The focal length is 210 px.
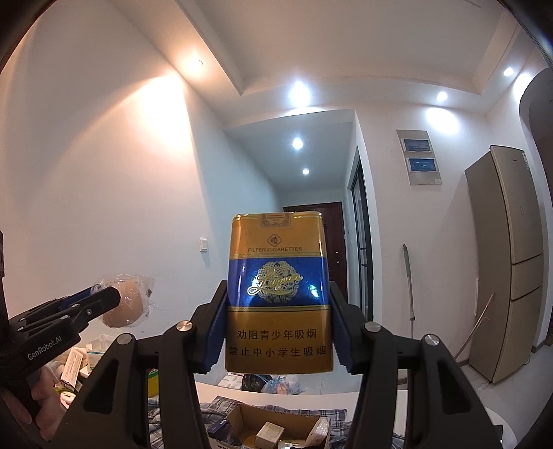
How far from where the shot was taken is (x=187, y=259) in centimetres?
128.0

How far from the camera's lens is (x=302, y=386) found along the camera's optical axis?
4.896 ft

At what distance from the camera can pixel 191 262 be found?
1318 mm

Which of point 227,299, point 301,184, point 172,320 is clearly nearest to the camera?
point 227,299

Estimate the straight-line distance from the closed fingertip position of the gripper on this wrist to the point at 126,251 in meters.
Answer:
0.97

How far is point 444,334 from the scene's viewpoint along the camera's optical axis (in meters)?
1.14

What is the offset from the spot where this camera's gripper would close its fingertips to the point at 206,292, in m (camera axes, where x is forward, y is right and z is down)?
(1.317, -0.506, 0.411)

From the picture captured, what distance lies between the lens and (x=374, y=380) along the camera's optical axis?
1.89 inches

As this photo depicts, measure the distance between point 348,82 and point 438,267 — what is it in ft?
5.28

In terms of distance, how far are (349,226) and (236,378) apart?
2993 mm

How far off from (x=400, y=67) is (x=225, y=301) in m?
2.04

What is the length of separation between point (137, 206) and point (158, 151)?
366 millimetres

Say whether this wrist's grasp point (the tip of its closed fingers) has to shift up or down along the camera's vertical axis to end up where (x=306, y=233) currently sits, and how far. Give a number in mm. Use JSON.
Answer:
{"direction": "up", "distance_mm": 35}

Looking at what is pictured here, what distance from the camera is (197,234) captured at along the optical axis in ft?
4.66

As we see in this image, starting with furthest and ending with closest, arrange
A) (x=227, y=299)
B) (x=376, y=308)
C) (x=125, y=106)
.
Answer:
1. (x=376, y=308)
2. (x=125, y=106)
3. (x=227, y=299)

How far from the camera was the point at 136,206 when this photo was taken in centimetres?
88.2

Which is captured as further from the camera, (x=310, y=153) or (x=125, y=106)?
(x=310, y=153)

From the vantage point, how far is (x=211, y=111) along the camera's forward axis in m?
1.63

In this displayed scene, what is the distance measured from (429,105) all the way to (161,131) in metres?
2.28

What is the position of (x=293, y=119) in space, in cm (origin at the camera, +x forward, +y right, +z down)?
(178.0, 16.7, -103.5)

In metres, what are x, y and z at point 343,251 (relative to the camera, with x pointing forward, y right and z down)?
(4.022, 1.321, 0.409)

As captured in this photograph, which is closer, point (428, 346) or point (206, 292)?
point (428, 346)

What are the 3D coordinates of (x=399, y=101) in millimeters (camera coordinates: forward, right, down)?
(1461, 1152, -1202)

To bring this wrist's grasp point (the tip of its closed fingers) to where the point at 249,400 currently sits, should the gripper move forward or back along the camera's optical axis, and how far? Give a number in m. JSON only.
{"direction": "forward", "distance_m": 0.349}

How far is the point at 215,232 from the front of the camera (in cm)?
167.1

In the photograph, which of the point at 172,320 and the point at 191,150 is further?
the point at 191,150

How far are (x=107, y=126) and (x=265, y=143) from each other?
1.87 m
